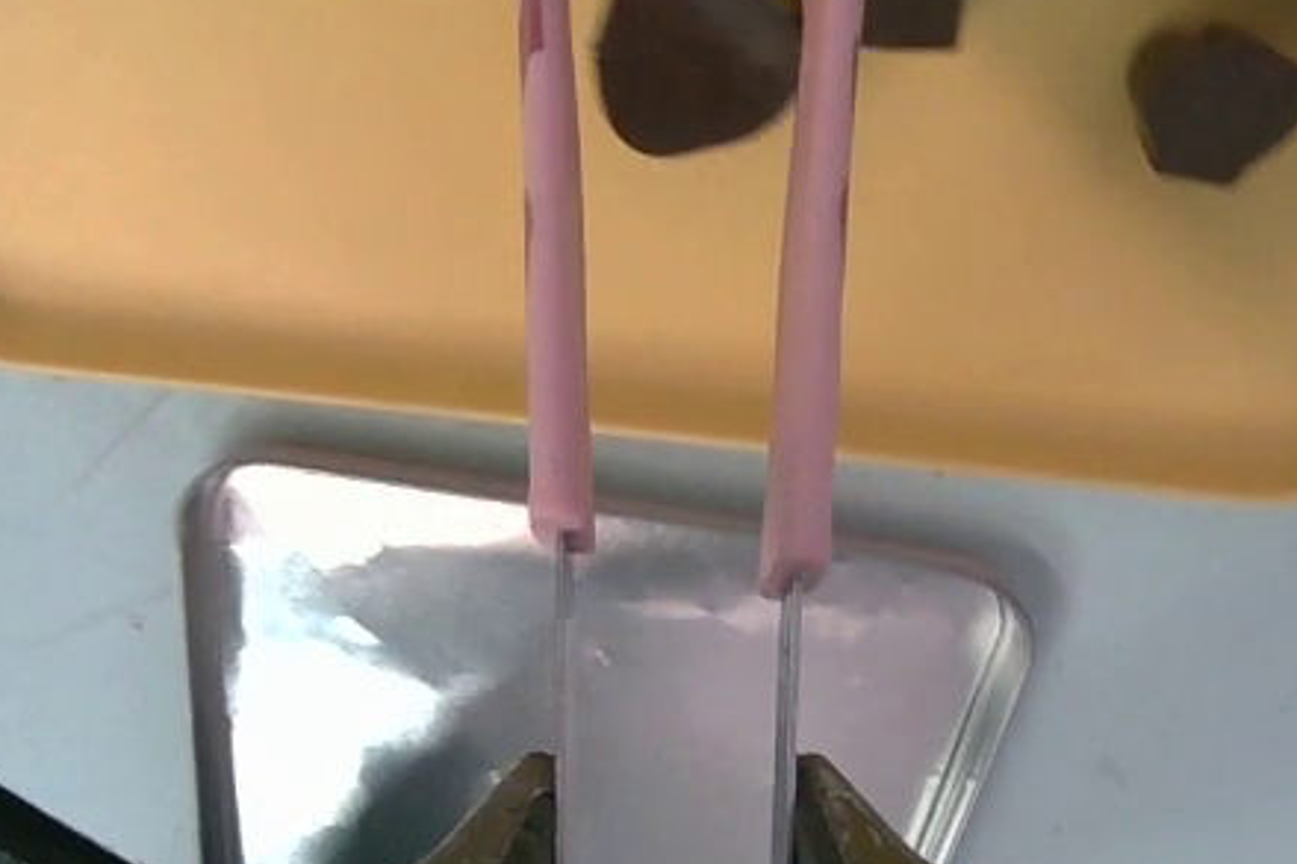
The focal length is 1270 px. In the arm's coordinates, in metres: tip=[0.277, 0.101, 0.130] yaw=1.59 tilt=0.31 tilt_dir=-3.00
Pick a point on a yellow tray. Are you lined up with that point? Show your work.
Yellow tray: pixel (154, 151)
Where the gripper would land: (698, 373)
Error right in the image ≈ -0.099 m
Error up in the image ≈ 0.043 m
Image right, in the arm's axes = (cos(yaw), sin(yaw)) = (cos(1.59), sin(1.59)) = (-0.019, 1.000)
Image up, in the arm's axes = (-sin(yaw), cos(yaw)) = (-1.000, -0.019)
Move = error right × image right + error up × image up = -0.099 × (-0.019, 1.000) + 0.043 × (-1.000, -0.019) = (-0.041, -0.100) m
Goal = tip + move = (0.277, 0.101) + (-0.041, -0.100) = (0.236, 0.001) m
Length of the move = √((-0.041)² + (-0.100)²) = 0.108 m
Lined up (within 0.02 m)? 0.108 ≥ 0.02, so no
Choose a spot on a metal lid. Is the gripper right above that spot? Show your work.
Metal lid: pixel (358, 679)
Where the gripper would land: (698, 373)
Error right in the image ≈ -0.080 m
Error up in the image ≈ -0.077 m
Image right, in the arm's axes = (cos(yaw), sin(yaw)) = (cos(1.59), sin(1.59)) = (-0.019, 1.000)
Image up, in the arm's axes = (-sin(yaw), cos(yaw)) = (-1.000, -0.019)
Move = error right × image right + error up × image up = -0.080 × (-0.019, 1.000) + (-0.077) × (-1.000, -0.019) = (0.079, -0.079) m
Goal = tip + move = (0.277, 0.101) + (0.079, -0.079) = (0.356, 0.022) m
Length of the move = √(0.079² + (-0.079)²) = 0.112 m
Lined up (within 0.02 m)? 0.112 ≥ 0.02, so no
